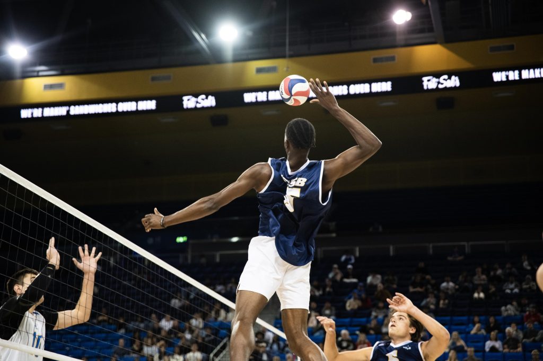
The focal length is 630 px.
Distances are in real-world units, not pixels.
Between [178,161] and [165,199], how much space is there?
2.30 m

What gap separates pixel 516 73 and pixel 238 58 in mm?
7809

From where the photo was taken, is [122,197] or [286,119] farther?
[122,197]

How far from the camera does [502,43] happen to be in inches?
669

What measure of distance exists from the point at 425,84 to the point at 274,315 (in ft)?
26.7

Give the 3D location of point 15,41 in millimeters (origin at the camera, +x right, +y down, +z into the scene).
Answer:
(-7571, -4126, 18531)

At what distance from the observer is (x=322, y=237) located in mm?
24891

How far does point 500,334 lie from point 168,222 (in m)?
12.5

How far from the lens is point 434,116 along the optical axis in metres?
20.6

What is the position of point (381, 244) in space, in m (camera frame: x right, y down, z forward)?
(4.29, 2.51, 24.48)

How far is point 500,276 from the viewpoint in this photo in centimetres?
1830

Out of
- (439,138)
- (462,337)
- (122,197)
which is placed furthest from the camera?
(122,197)

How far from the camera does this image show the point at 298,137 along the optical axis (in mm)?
4926

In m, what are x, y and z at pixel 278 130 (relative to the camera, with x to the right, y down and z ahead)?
(0.25, -1.77, 22.20)

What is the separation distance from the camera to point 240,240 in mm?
25078

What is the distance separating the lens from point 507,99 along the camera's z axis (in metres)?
18.9

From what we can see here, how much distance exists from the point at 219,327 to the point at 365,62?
27.3 ft

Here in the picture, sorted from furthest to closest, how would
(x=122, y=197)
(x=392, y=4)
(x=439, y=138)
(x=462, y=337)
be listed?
(x=122, y=197)
(x=439, y=138)
(x=392, y=4)
(x=462, y=337)

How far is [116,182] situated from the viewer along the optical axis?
27344mm

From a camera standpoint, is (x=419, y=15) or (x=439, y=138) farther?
(x=439, y=138)

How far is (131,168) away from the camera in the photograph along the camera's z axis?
84.7 feet

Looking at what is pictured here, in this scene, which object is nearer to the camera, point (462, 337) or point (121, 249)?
point (462, 337)

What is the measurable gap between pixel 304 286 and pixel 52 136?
1885 cm
